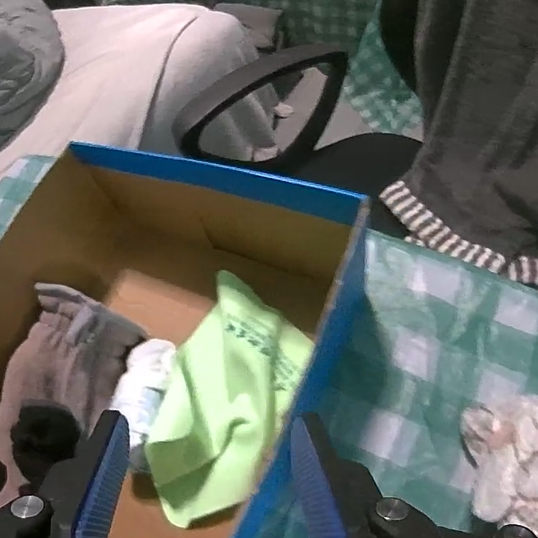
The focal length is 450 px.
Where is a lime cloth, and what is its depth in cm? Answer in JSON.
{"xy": [240, 365], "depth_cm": 30.1}
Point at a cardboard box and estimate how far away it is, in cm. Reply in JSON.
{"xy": [137, 230], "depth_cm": 39.2}
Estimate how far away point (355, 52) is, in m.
1.23
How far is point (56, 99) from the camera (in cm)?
99.0
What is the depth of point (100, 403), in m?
0.30
